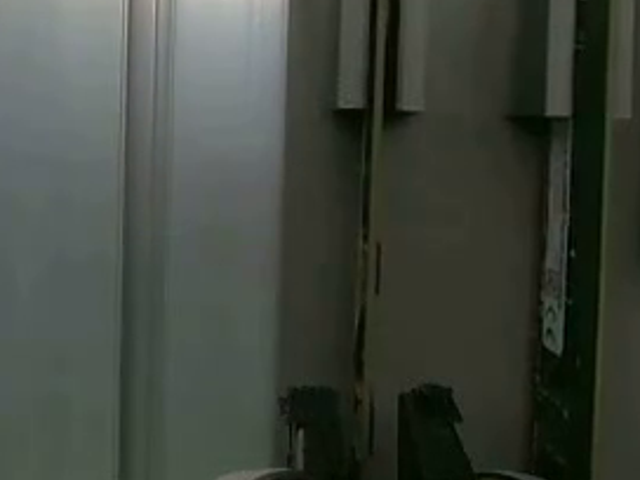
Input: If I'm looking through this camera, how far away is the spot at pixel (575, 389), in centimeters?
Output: Depth: 16.9 centimeters.
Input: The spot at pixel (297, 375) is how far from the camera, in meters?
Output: 0.189 meters from the camera.
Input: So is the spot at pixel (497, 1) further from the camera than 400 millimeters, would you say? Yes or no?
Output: no
